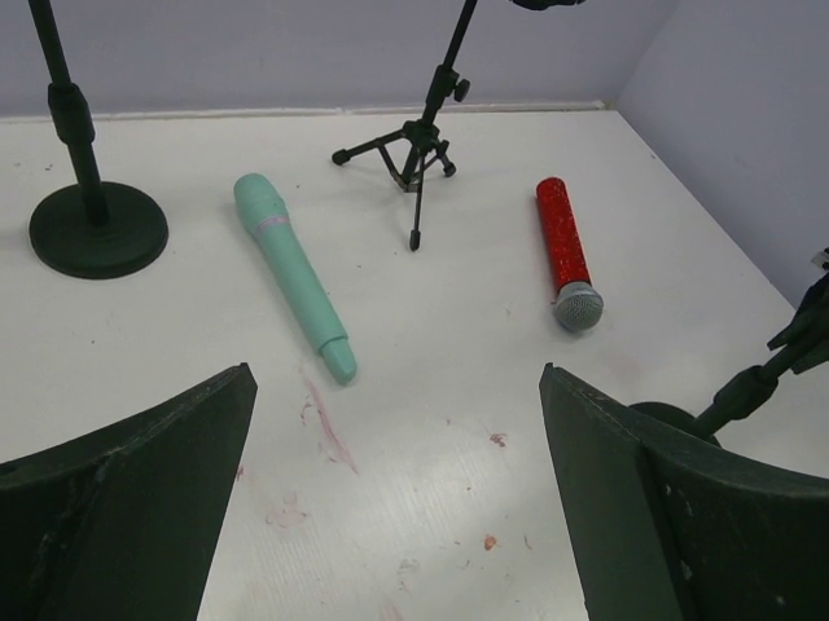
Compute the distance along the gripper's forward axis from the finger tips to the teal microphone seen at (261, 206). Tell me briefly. Roughly 315 mm ahead of the tips.
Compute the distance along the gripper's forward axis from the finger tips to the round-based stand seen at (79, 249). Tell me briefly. Roughly 244 mm ahead of the tips.
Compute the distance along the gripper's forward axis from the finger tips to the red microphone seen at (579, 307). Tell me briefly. Roughly 276 mm ahead of the tips.
